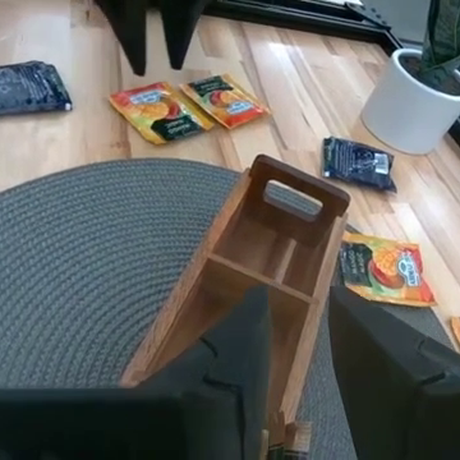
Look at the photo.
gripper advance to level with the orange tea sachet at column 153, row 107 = 29.7 centimetres
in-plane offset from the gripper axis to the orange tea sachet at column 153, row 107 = Left by 11.3 centimetres / up by 2.9 centimetres
